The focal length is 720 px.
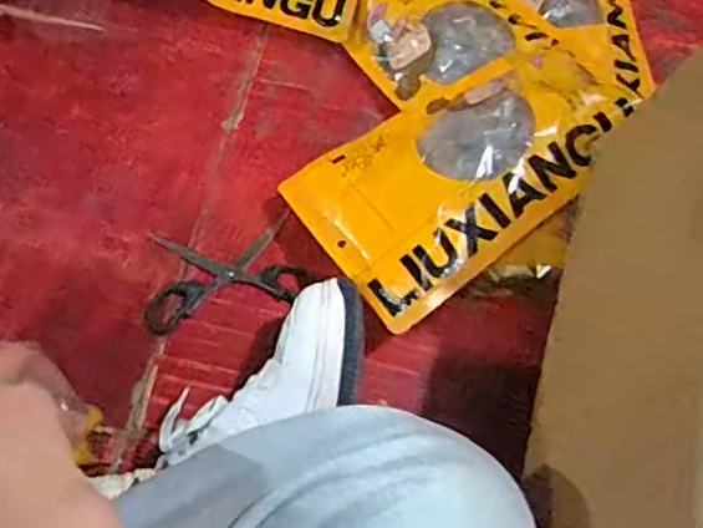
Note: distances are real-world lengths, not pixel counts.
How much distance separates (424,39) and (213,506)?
46.1 cm

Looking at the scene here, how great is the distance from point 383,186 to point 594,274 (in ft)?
0.610

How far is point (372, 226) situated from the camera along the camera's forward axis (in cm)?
56.0

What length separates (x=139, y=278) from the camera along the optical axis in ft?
1.993

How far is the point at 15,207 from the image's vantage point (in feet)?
2.098

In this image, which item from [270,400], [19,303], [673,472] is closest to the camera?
[673,472]

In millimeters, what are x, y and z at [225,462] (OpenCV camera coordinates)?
(-71, 111, 405)

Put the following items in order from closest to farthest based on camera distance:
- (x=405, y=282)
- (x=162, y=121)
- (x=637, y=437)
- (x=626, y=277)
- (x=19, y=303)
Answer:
1. (x=637, y=437)
2. (x=626, y=277)
3. (x=405, y=282)
4. (x=19, y=303)
5. (x=162, y=121)

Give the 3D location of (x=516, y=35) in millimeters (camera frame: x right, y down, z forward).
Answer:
(148, -205, 647)

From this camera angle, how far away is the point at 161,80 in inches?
27.71

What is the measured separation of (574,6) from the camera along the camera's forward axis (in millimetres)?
674

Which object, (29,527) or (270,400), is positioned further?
(270,400)

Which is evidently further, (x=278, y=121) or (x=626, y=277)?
(x=278, y=121)

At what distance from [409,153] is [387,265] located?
0.328ft

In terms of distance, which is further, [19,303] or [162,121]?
[162,121]

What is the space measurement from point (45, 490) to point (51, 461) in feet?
0.050

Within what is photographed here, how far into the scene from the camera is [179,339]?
578 mm

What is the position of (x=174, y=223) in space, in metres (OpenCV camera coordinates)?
(-0.155, -0.035, 0.632)

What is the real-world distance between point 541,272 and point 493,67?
19.2 centimetres

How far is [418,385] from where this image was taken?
56.9cm

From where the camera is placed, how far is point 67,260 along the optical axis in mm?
618

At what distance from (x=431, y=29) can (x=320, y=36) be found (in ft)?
0.368

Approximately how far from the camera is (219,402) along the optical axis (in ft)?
1.636
